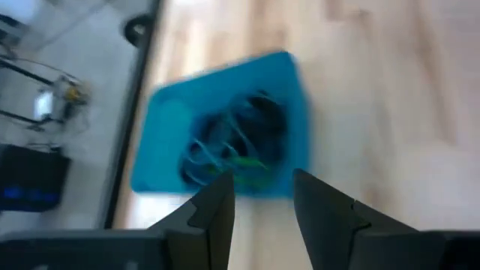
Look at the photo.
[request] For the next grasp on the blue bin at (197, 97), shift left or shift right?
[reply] Left
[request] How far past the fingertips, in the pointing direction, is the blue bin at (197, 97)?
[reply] Approx. 19.6 centimeters
